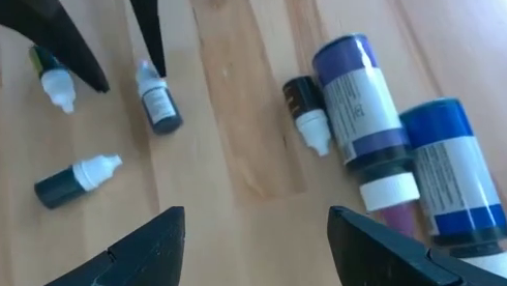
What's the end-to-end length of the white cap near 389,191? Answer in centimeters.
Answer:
2.7
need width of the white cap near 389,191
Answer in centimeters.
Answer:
1.5
